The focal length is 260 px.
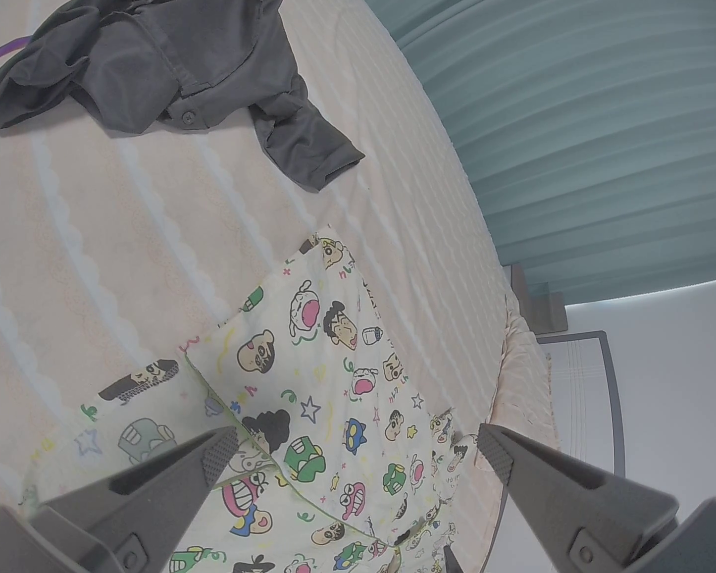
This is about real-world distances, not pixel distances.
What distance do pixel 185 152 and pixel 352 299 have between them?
250 mm

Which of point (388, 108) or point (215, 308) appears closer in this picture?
point (215, 308)

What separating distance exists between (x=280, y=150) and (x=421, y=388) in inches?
16.43

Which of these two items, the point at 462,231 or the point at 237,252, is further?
the point at 462,231

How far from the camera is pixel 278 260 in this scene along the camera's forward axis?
0.873 ft

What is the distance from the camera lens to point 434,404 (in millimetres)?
435

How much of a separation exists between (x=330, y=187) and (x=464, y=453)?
0.54 m

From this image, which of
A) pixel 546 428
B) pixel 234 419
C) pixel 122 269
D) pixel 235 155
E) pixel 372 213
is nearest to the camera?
pixel 122 269

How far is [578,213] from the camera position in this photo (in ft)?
3.47

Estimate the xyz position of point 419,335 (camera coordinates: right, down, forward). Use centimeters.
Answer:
(10.9, 8.6, 44.2)

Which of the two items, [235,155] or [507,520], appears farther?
[507,520]

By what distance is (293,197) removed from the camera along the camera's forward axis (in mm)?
301

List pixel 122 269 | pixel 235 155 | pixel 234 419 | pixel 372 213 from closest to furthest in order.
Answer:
pixel 122 269 → pixel 234 419 → pixel 235 155 → pixel 372 213

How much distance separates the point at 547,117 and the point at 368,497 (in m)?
1.52

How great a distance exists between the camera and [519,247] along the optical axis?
135.1 centimetres

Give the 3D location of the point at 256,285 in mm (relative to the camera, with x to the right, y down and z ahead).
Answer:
(-99, -2, 242)

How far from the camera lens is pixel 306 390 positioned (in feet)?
0.82

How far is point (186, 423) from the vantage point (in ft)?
0.53

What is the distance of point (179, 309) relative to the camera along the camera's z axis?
185 millimetres

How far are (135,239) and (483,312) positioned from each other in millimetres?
826

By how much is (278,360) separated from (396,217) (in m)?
0.34

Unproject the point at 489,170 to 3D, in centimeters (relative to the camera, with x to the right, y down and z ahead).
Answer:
(68.2, -61.2, 119.0)

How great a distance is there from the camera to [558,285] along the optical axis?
1.36 metres
